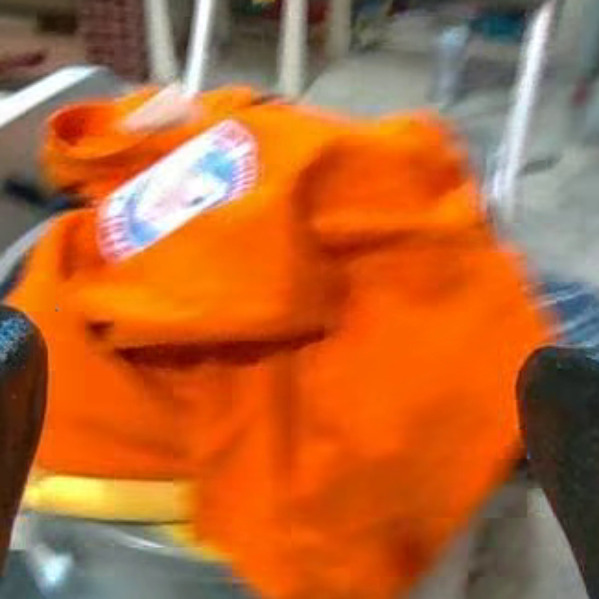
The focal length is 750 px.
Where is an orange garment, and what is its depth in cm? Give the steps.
Pixel: (303, 352)
Edge pixels: (224, 554), (323, 113)
Apparent size = √((323 − 224)² + (554 − 113)²) = 452 px
True size ≈ 18.4 cm
Distance from the camera = focal length × true size / apparent size = 750 × 18.4 / 452 = 30.5 cm
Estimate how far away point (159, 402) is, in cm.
28.6
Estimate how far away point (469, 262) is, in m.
0.285
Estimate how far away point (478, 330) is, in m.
0.277
